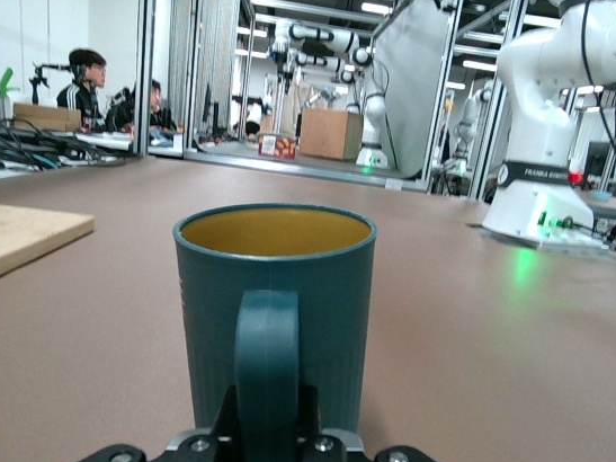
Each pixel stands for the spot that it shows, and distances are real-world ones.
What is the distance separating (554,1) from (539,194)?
343mm

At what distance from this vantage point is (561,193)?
0.81 metres

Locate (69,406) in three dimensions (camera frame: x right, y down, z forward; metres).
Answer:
(-0.118, 0.087, 0.209)

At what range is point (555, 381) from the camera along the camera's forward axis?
0.995 feet

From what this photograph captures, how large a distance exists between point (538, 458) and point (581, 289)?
0.42 metres

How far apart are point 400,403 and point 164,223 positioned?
452 millimetres

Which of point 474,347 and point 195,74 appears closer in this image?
point 474,347

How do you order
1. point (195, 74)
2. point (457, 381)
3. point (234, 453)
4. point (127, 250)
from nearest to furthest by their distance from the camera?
point (234, 453) → point (457, 381) → point (127, 250) → point (195, 74)

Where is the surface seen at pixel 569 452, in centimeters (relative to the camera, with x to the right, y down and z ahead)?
(13.8, 11.7, 22.7)

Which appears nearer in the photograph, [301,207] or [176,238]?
[176,238]

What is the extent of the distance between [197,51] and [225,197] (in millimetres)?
1362

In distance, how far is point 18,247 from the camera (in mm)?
378

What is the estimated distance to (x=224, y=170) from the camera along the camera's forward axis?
1.40 m

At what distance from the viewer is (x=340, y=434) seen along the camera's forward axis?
5.41 inches

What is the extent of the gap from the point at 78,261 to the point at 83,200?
0.33 metres

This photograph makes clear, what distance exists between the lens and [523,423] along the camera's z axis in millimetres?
248

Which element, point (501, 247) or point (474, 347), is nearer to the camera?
point (474, 347)

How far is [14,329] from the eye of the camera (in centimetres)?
27.2

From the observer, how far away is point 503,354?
336 mm

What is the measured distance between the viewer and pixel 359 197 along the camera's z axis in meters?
1.17

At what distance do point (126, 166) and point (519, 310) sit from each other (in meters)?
1.07

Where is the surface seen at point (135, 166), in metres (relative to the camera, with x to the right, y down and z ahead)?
(-0.487, -0.182, 1.225)

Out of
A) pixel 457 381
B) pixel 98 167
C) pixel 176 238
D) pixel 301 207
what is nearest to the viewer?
pixel 176 238
